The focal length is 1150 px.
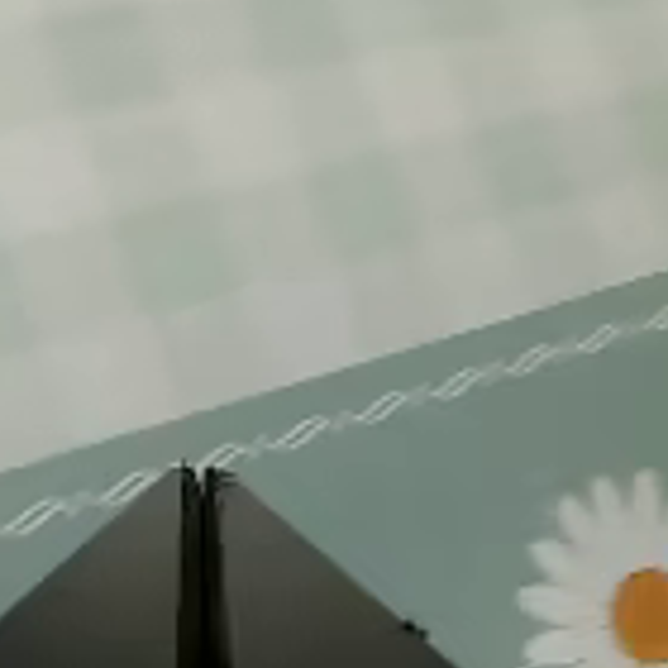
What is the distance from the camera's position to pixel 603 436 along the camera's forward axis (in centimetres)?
47.9

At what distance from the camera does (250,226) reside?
432 mm

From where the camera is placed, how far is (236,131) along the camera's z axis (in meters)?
0.436

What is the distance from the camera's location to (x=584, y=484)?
472mm

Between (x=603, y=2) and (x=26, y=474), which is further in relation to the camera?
(x=603, y=2)

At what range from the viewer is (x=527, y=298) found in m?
0.476

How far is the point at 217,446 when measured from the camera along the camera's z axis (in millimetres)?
414

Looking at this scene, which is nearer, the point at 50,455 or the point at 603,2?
the point at 50,455

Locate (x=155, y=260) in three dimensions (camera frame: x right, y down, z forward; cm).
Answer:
(-6.5, -2.7, 41.4)

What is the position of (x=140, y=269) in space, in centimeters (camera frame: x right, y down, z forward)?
(-7.0, -2.3, 41.2)

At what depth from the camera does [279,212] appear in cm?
43.7

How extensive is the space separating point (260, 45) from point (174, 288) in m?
0.105

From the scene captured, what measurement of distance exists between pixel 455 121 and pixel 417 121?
17mm

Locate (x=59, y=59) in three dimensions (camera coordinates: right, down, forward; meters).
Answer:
(-0.100, -0.101, 0.411)

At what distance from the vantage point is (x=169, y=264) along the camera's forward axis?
416 mm

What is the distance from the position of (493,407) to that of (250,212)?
0.407 ft

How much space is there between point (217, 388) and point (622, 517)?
17.8 cm

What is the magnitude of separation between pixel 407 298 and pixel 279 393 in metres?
0.067

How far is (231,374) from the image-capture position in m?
0.420

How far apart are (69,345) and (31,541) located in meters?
0.069
